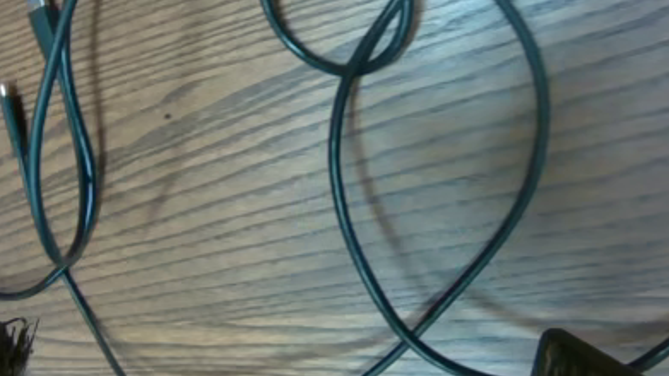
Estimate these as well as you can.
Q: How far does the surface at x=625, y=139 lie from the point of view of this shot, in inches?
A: about 8.3 in
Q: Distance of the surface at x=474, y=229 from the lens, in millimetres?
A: about 234 mm
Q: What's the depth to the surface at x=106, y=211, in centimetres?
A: about 28.7 cm
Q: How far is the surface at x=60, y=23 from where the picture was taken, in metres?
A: about 0.246 m
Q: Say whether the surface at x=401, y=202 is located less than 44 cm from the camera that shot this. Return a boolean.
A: true
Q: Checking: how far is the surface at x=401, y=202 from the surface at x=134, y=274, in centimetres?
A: about 15.0 cm
